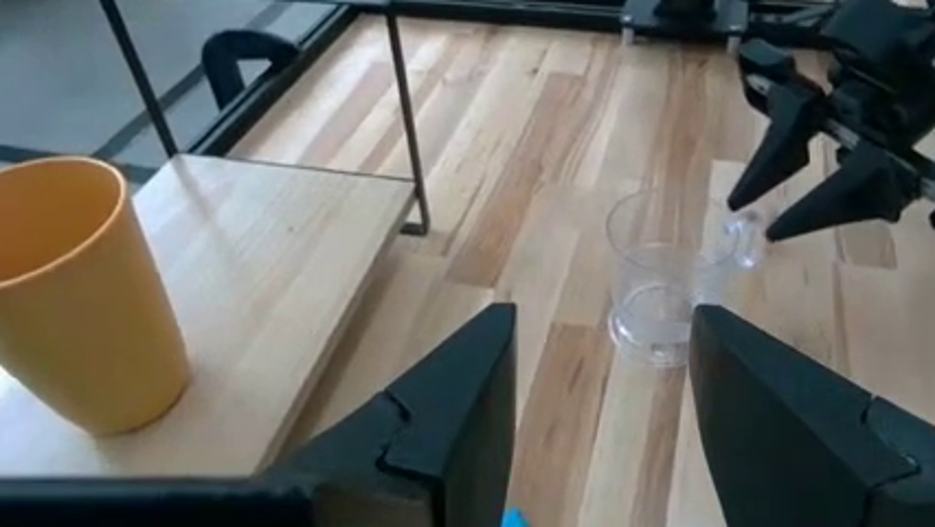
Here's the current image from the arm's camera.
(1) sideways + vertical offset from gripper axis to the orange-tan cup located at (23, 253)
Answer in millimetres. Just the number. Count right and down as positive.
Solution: [-256, 72]
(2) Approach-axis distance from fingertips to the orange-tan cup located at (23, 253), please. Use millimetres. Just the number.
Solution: 204
